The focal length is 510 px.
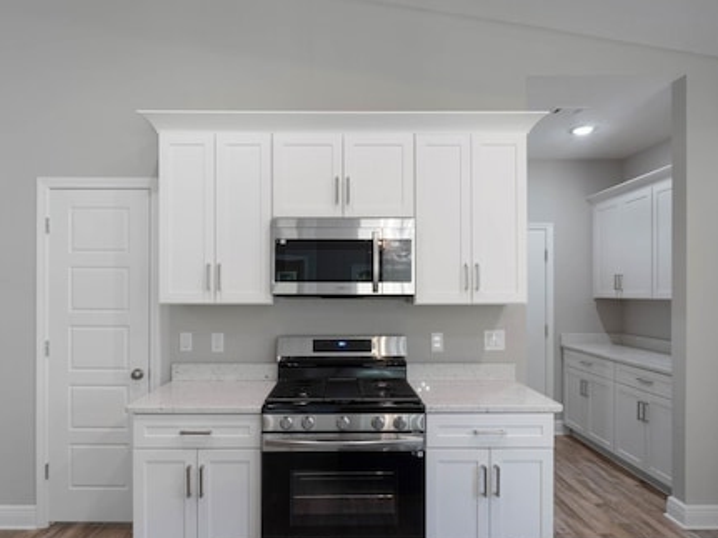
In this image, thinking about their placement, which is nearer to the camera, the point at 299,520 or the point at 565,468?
the point at 299,520

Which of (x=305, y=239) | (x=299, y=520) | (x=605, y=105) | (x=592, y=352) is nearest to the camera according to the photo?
(x=299, y=520)

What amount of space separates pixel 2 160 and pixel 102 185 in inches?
24.6

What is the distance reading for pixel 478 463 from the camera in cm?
245

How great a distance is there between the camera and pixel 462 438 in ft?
8.06

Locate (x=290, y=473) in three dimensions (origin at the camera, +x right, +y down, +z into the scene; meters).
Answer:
(-0.32, 0.97, 2.36)

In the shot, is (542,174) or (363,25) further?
(542,174)

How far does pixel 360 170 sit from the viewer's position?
9.27 ft

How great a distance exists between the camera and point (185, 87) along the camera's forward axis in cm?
316

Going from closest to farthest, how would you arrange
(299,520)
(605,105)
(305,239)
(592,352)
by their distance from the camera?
(299,520)
(305,239)
(605,105)
(592,352)

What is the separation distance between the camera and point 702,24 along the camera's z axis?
9.84 feet

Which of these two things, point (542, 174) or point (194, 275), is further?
point (542, 174)

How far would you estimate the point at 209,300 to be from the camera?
2.80 metres

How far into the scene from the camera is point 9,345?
3047 mm

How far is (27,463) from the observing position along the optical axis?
302cm

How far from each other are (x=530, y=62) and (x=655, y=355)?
276 cm

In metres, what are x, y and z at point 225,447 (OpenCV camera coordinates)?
(-0.65, 0.86, 2.41)

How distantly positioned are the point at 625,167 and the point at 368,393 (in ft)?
13.8

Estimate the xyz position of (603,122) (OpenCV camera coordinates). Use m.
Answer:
(1.97, -1.17, 4.24)

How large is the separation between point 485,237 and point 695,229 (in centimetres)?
143

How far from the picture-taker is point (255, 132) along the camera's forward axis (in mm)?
2822

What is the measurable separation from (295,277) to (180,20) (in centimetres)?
178

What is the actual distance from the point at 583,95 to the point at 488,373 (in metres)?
2.06
